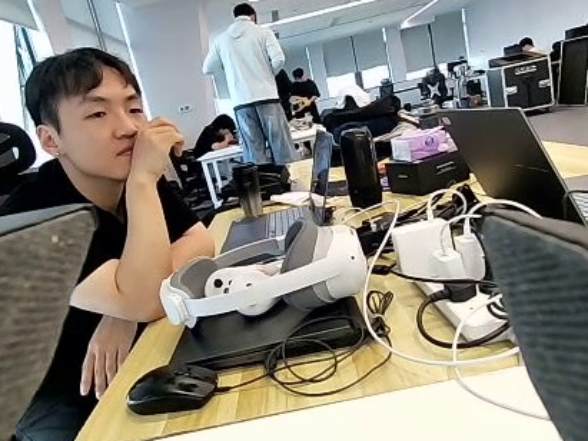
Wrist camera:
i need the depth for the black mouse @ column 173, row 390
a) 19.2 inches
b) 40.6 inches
a
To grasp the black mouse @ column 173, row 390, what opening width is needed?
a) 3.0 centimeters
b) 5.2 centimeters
b
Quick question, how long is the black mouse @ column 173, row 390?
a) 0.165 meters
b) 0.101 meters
b
